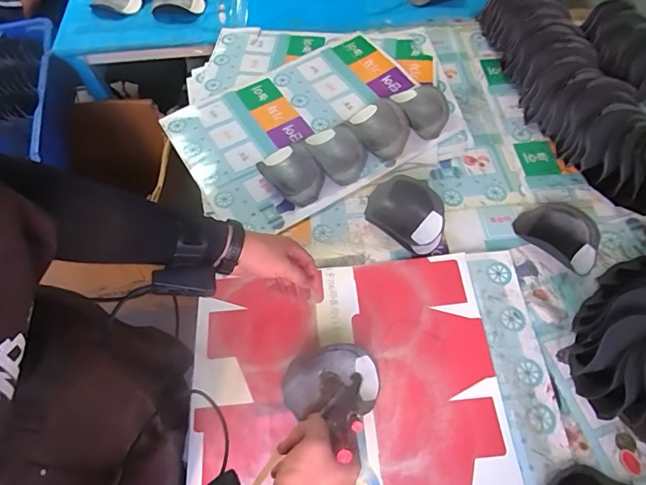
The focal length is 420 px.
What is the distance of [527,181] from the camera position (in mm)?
848

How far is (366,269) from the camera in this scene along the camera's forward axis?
0.750 m

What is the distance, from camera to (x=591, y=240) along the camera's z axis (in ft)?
2.459

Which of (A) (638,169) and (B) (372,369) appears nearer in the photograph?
(B) (372,369)

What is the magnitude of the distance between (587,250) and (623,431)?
29.7 centimetres

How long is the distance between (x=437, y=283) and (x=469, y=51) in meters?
0.666

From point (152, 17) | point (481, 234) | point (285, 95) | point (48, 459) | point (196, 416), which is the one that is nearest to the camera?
point (48, 459)

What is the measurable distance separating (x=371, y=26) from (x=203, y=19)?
46.0cm

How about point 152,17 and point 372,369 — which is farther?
point 152,17

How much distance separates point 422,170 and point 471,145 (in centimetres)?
13.0

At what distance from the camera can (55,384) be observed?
37.6 centimetres

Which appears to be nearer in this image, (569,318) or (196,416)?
(196,416)

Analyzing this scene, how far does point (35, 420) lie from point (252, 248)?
11.02 inches

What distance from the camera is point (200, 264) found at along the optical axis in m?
0.508

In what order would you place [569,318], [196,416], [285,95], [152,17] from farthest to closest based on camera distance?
[152,17] > [285,95] > [569,318] > [196,416]

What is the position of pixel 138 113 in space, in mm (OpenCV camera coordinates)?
(-554, -387, 1274)

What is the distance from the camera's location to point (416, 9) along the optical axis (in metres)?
1.153

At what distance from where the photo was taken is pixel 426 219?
0.751 m

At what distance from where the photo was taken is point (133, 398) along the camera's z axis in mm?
510

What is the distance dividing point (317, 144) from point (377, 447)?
0.573m

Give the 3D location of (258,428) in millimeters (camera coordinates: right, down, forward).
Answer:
(-95, 276, 627)

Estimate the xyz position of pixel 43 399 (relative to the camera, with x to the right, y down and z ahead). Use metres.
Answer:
(-0.236, 0.132, 0.358)

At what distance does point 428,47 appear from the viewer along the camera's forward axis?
3.548ft
